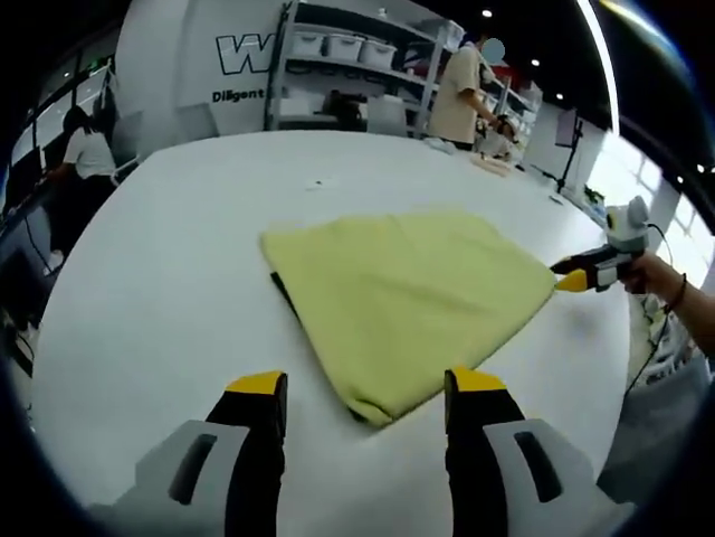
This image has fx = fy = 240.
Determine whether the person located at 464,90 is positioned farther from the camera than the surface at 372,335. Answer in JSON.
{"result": true}
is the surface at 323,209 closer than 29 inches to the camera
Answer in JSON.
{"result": true}
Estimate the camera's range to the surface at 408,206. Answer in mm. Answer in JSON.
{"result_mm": 379}
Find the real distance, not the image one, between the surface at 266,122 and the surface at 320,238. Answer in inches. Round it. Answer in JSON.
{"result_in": 95}
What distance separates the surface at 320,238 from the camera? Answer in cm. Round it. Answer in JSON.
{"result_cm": 26}
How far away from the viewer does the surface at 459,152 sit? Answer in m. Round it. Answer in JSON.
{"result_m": 1.10}
